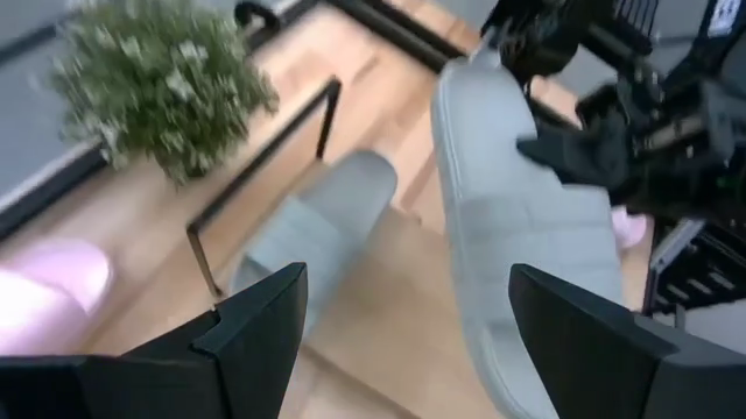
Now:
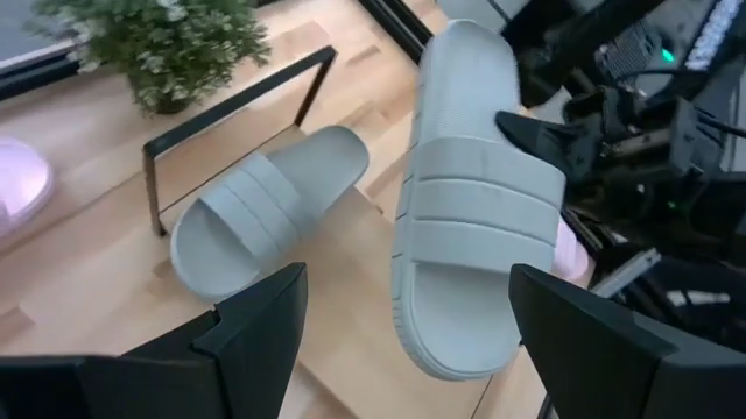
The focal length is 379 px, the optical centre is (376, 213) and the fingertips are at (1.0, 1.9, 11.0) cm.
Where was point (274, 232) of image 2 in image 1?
[322, 272]
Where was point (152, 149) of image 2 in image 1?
[191, 228]
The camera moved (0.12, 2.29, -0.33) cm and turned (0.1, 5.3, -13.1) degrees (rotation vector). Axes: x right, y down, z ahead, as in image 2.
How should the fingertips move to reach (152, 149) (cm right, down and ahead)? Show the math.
Match in image 1: (191, 228)
Lens distortion: small
Corrected for the turn = (191, 228) rotated by (-0.1, -5.3, 13.1) degrees = (147, 181)
Shift in y = 181 - 149 = 32 px
Pixels from centre = 181 - 213 = -32 px
Depth = (focal length * move down - pixels from centre * move ahead) / shift = (379 * 2.29 - (-32) * (-0.33)) / 32 = (867.91 - 10.56) / 32 = 857.35 / 32 = 26.8 cm
Right of the camera ~ -16.0 cm
Down from the camera ~ -4.5 cm
From the fingertips = (right, down, depth) - fingertips = (-16.0, -4.5, 26.8) - (1.0, 1.9, 11.0) = (-17.0, -6.4, 15.8) cm
If I closed now, would that point be between the fingertips? no
